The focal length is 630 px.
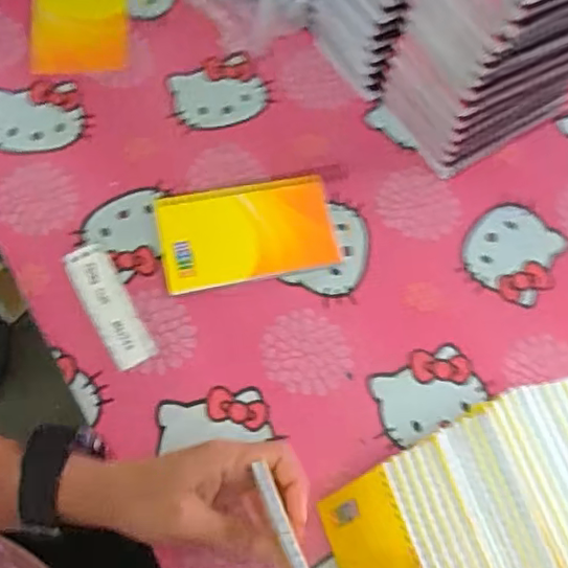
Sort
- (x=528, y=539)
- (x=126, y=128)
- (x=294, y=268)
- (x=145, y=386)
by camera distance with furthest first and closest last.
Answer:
1. (x=126, y=128)
2. (x=294, y=268)
3. (x=145, y=386)
4. (x=528, y=539)

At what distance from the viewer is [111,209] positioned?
51.2cm

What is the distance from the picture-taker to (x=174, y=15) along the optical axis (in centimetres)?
60.5

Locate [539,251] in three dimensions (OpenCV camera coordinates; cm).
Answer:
(19.8, -2.2, 49.8)

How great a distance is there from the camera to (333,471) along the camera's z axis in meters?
0.41

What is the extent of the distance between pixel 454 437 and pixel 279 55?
15.12 inches

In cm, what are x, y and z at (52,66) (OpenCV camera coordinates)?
(-20.1, -18.3, 59.0)

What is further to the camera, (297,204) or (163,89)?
(163,89)

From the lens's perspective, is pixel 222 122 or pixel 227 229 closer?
pixel 227 229

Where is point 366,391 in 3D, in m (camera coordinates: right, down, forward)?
(0.059, 0.078, 0.439)

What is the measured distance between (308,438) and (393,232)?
18.3 centimetres

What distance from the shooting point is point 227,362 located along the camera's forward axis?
0.45 meters

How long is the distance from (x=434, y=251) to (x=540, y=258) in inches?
3.22

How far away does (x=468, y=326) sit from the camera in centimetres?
46.4

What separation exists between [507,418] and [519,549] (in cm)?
7.3

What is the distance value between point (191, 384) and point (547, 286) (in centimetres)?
27.9

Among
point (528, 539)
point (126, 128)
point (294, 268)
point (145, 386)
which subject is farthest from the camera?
point (126, 128)

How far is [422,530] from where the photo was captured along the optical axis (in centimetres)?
32.0

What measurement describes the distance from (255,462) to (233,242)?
0.20 m

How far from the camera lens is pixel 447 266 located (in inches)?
19.41

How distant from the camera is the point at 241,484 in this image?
33.2cm

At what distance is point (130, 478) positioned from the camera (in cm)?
33.3

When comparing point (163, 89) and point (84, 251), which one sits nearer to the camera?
point (84, 251)
